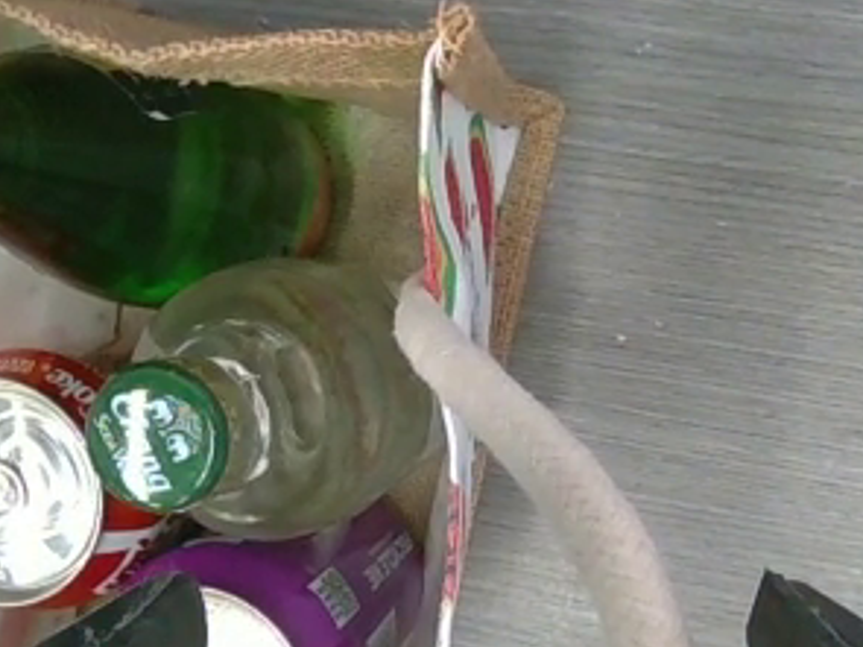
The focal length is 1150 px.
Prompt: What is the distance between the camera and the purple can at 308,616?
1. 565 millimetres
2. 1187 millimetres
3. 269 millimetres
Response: 3

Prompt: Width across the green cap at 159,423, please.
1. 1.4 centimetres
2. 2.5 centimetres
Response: 2

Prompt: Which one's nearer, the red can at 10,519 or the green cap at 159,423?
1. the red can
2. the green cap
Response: 2

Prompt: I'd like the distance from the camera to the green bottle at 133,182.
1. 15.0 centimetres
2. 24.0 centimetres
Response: 2

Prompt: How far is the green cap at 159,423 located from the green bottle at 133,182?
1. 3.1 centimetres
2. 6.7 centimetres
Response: 2

